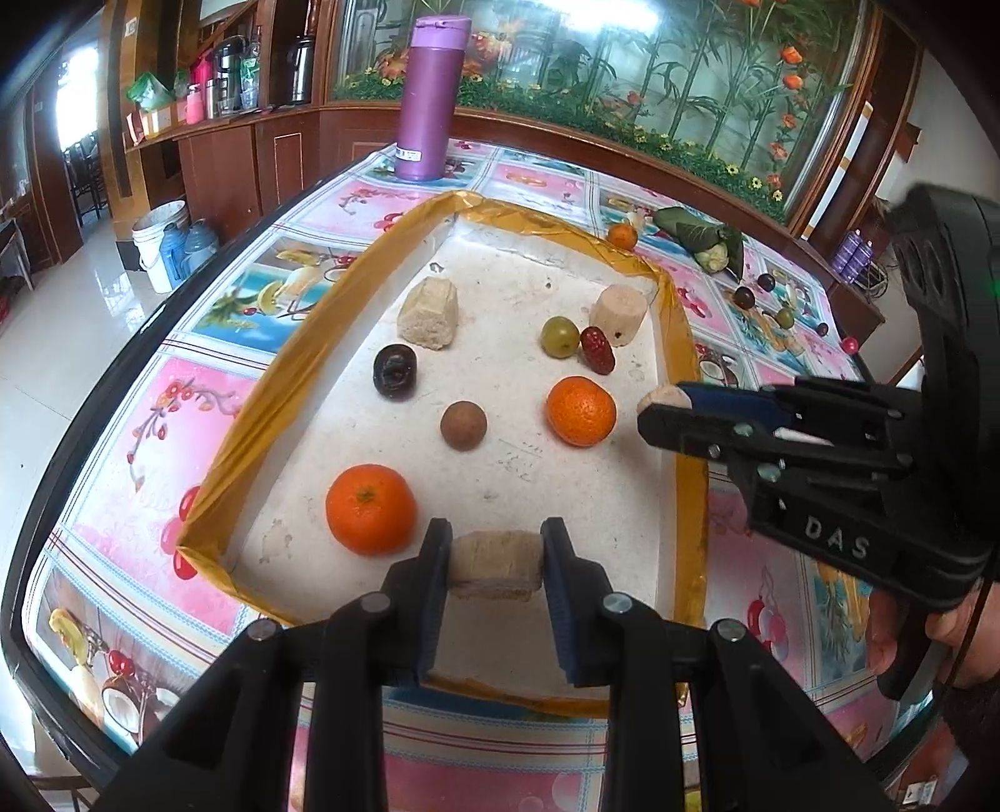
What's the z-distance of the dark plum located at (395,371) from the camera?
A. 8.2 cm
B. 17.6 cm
B. 17.6 cm
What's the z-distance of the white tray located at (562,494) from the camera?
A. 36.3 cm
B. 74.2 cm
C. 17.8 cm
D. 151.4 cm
C. 17.8 cm
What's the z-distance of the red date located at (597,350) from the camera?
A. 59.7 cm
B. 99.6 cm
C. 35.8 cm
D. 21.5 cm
D. 21.5 cm
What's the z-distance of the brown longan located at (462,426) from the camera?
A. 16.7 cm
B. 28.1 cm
A. 16.7 cm
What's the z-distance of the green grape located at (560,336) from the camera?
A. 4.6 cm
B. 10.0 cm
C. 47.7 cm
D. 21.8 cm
D. 21.8 cm
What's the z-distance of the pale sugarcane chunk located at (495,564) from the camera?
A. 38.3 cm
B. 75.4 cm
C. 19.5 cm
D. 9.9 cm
D. 9.9 cm
